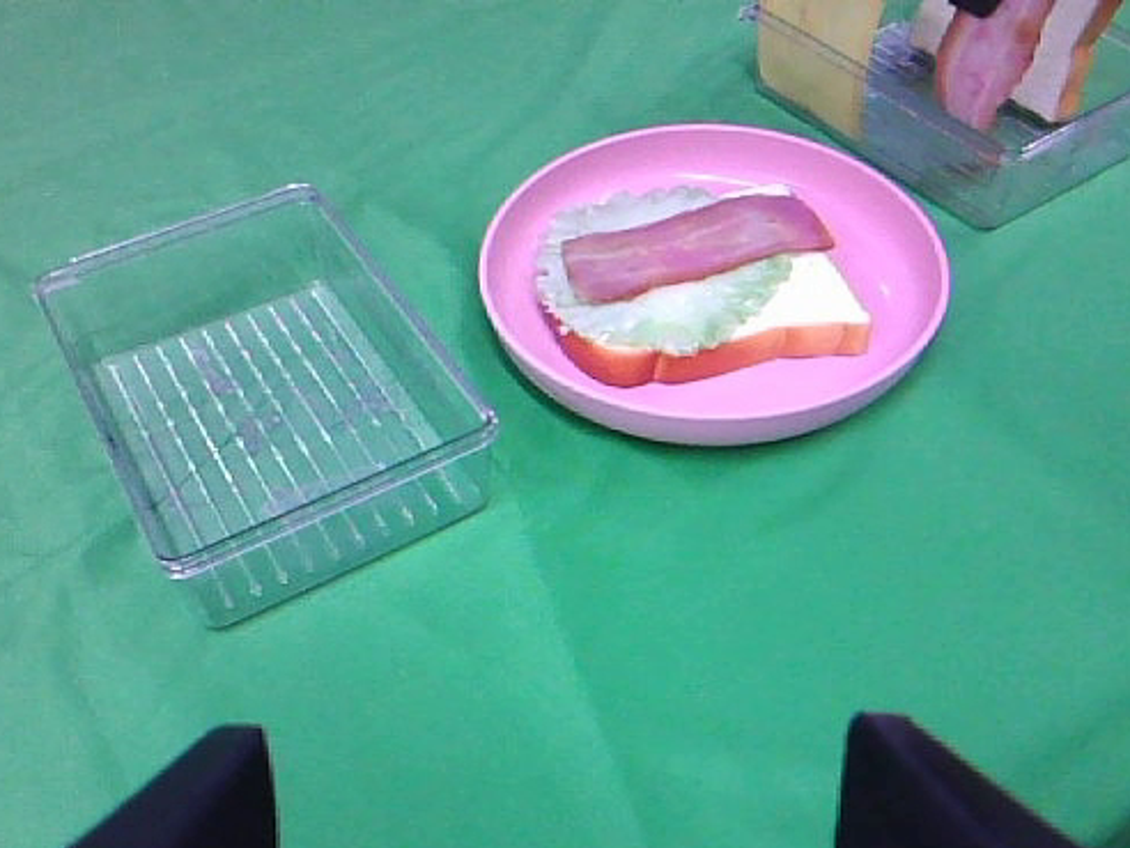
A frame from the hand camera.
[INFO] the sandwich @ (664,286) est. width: 13.5 centimetres
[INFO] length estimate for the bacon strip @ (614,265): 12.5 centimetres
